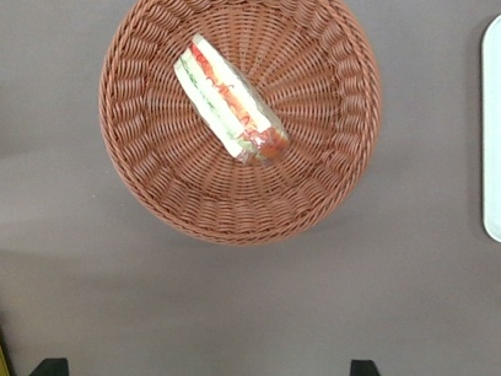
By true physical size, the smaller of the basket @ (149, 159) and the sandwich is the sandwich.
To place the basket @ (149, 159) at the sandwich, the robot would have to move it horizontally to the right in the image.
